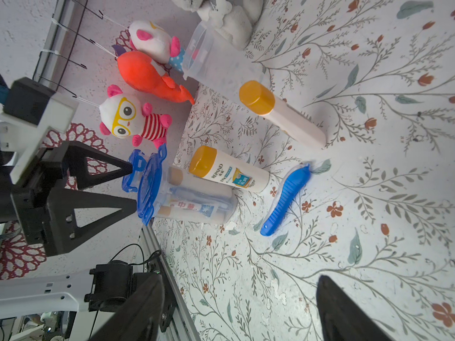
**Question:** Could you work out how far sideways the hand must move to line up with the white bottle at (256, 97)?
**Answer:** Right 1.4 centimetres

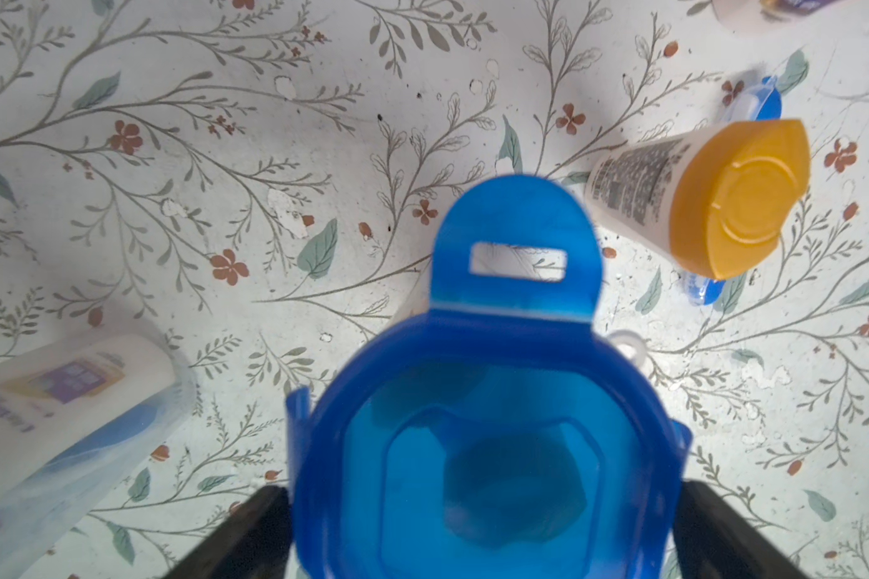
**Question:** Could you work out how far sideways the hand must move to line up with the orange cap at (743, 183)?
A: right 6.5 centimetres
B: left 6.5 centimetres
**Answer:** A

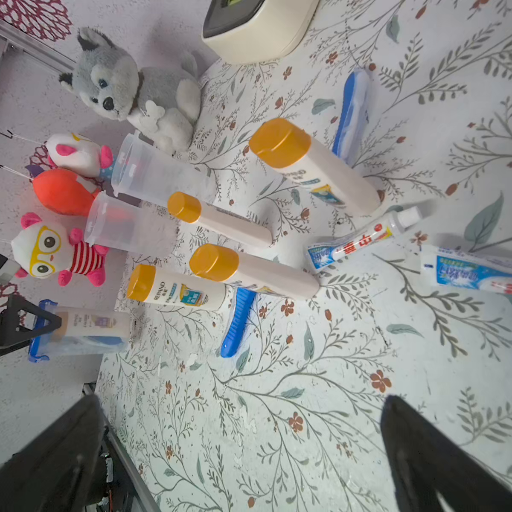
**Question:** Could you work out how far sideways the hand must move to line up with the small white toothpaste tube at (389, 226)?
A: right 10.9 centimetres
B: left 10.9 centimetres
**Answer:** A

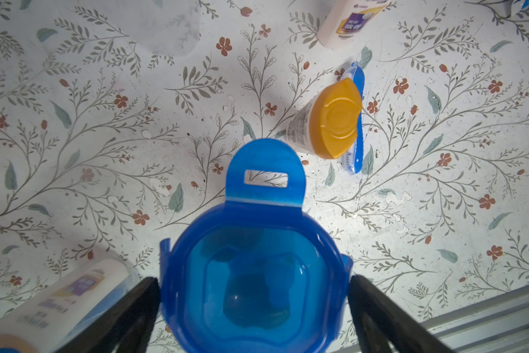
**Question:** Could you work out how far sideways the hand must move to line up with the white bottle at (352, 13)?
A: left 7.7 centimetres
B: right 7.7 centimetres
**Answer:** B

